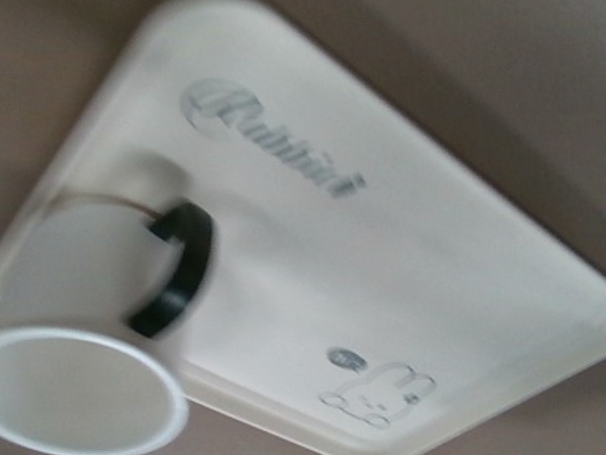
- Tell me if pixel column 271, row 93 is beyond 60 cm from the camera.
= Nope.
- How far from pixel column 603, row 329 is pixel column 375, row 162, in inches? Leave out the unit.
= 7.1
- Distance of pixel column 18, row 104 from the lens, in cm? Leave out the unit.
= 25.6
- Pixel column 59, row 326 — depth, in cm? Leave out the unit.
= 22.4
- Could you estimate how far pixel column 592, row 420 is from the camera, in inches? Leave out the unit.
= 16.8
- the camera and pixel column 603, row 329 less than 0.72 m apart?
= Yep.
